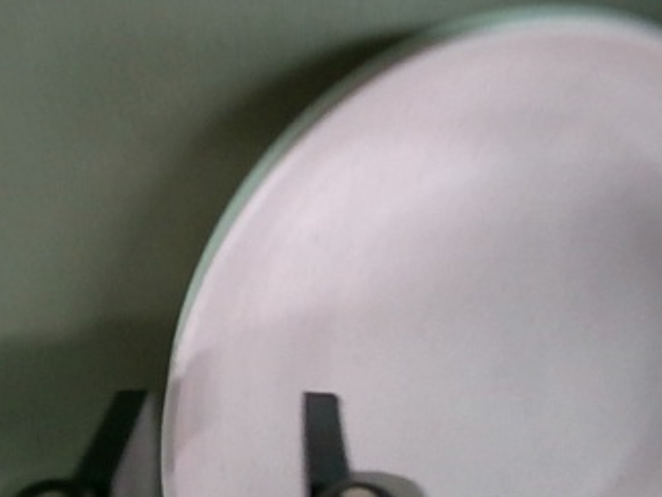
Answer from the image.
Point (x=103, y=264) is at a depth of 200 millimetres.
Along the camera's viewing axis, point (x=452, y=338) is 202 millimetres out.
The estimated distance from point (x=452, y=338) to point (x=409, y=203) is 38 millimetres.
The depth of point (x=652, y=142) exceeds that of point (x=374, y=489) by 65 millimetres.
